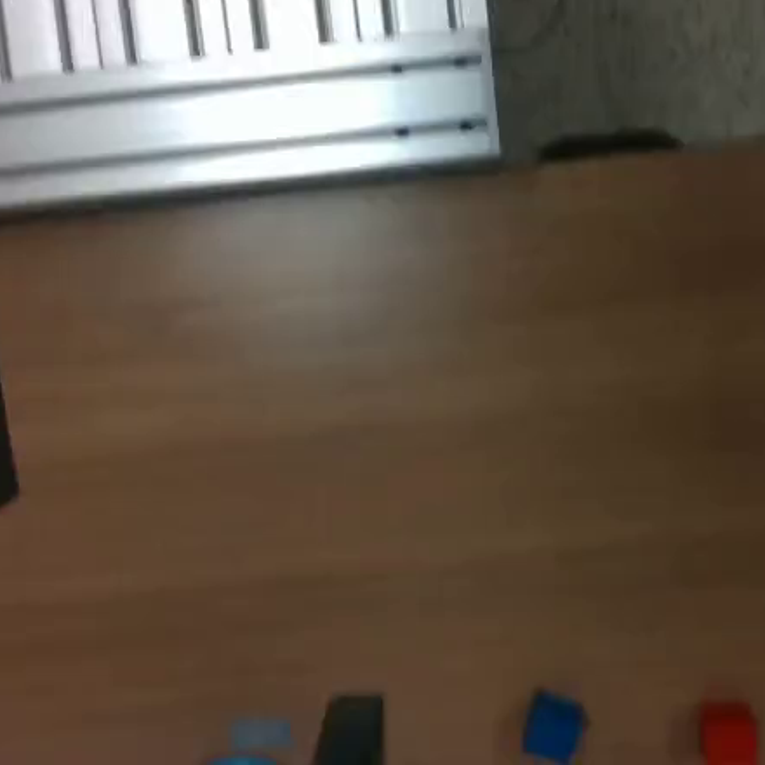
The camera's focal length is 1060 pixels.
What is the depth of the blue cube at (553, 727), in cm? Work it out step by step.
Actual span ≈ 2.8 cm
Endpoints: (528, 720), (579, 735)
Apparent span = √((579 - 528)² + (735 - 720)²) = 53 px
Distance from the camera = focal length × actual span / apparent span = 1060 × 2.8 / 53 = 56.0 cm
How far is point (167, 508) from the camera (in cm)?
57.4
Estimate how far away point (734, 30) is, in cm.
123.2
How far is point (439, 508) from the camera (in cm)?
56.9
